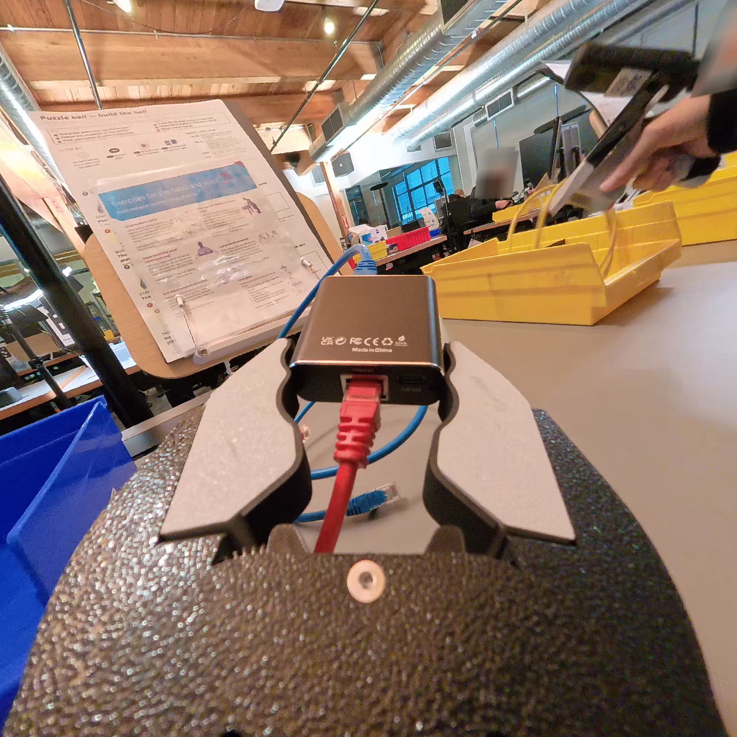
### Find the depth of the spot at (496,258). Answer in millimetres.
I'd estimate 429 mm.

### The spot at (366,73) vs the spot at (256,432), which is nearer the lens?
Pretty sure it's the spot at (256,432).

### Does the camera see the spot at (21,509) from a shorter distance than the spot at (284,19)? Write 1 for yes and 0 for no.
1

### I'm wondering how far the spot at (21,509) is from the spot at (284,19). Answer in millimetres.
Somewhere around 5238 mm.

